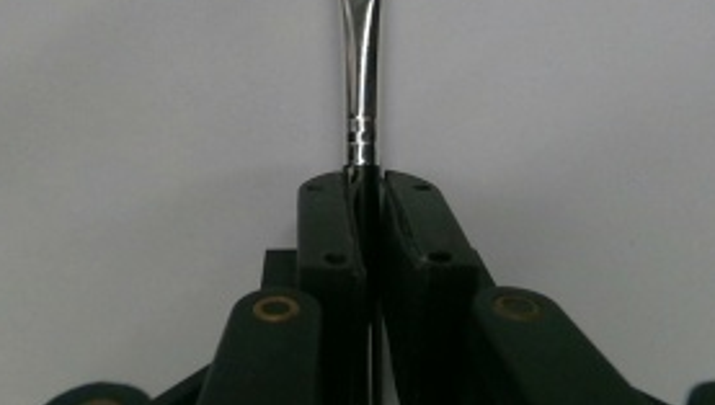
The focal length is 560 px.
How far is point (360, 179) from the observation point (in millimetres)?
106

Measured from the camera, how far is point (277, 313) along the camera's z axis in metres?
0.070

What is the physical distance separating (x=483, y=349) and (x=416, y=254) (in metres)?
0.016

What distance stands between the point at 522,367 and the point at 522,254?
0.179ft

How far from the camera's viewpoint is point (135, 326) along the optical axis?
0.357ft

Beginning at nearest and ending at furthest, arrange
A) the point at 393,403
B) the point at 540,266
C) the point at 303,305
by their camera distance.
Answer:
the point at 303,305
the point at 393,403
the point at 540,266

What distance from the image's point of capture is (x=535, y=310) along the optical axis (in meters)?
0.073

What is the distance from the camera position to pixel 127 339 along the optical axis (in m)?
0.109

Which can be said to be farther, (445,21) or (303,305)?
(445,21)

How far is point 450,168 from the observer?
0.116 meters

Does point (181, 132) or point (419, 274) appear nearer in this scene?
point (419, 274)

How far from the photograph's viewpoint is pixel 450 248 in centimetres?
7.9

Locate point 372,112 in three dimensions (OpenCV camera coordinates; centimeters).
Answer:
(0.3, -1.8, 11.5)

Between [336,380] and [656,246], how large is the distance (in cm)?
7.4

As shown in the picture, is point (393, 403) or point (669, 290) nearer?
point (393, 403)

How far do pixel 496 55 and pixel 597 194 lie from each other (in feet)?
0.114

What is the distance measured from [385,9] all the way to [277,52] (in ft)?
0.081

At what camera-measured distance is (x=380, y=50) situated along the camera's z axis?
0.117 m

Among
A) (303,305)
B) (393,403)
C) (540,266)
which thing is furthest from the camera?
(540,266)

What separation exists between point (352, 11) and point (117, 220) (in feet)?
0.213

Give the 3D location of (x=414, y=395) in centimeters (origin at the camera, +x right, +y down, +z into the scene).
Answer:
(0.8, 2.8, 8.2)

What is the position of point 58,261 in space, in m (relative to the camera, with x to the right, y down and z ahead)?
(-0.061, 0.012, 0.109)

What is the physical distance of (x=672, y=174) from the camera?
118mm
